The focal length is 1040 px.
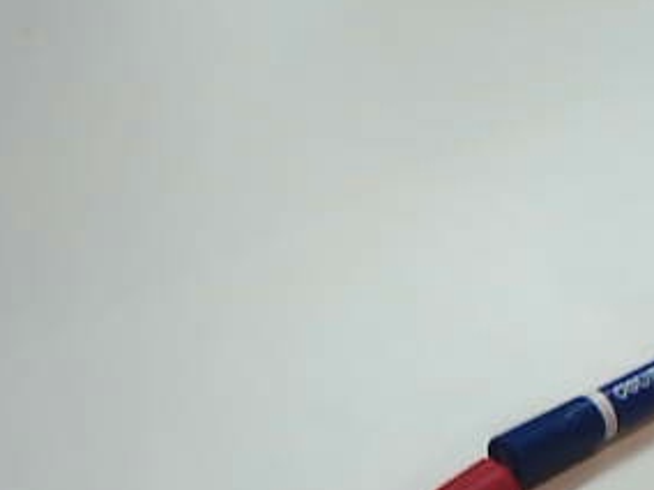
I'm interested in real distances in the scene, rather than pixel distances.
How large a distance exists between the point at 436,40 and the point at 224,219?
0.535 ft

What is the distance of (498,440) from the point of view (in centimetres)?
27.4

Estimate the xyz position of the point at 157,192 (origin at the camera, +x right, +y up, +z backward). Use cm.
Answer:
(-5.8, 1.9, -38.4)

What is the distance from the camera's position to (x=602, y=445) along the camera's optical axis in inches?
11.24

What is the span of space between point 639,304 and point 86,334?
0.172 m

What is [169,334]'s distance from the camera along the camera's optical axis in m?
0.325

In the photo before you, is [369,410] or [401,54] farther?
[401,54]

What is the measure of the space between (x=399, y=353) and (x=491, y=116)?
0.149 meters

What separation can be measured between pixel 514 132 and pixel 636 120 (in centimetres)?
5.6

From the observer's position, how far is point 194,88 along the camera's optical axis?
440 millimetres

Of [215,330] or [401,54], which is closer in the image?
[215,330]

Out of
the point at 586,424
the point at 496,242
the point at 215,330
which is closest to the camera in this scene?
the point at 586,424

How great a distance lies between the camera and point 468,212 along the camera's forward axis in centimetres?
37.6

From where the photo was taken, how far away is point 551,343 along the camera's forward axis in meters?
0.320

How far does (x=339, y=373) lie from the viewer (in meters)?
0.311

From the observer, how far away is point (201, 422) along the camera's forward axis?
0.975 ft

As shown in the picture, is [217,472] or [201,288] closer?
[217,472]

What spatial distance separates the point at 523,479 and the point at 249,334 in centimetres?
9.9

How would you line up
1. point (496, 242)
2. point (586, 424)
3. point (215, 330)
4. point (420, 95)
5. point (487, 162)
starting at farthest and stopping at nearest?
point (420, 95) > point (487, 162) > point (496, 242) > point (215, 330) > point (586, 424)

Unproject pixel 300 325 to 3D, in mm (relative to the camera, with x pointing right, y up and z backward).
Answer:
(-8, -25, -328)

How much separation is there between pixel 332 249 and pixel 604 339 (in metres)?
0.096

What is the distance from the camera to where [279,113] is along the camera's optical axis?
427 mm

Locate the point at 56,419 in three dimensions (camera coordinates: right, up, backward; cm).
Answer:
(-7.1, -4.7, -29.9)
